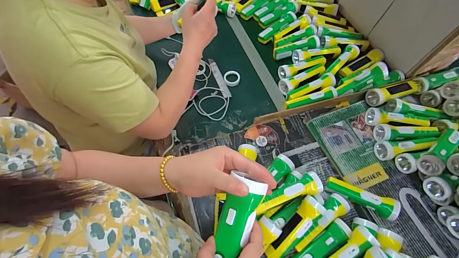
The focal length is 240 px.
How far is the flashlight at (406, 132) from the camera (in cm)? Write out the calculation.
Opposite edges: (372, 133), (439, 131)
Actual size ≈ 19.8 cm
Apparent size = √((439 − 372)² + (133 − 131)²) = 67 px
Distance from the camera = focal length × actual size ÷ apparent size = 240 × 19.8 ÷ 67 = 70.9 cm
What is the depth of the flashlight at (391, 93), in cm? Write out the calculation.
Opposite edges: (365, 101), (416, 83)
Actual size ≈ 17.6 cm
Apparent size = √((416 − 365)² + (101 − 83)²) = 54 px
Distance from the camera = focal length × actual size ÷ apparent size = 240 × 17.6 ÷ 54 = 78.2 cm
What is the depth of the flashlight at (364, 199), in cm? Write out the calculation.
Opposite edges: (325, 185), (399, 213)
Actual size ≈ 20.6 cm
Apparent size = √((399 − 325)² + (213 − 185)²) = 79 px
Distance from the camera = focal length × actual size ÷ apparent size = 240 × 20.6 ÷ 79 = 62.6 cm
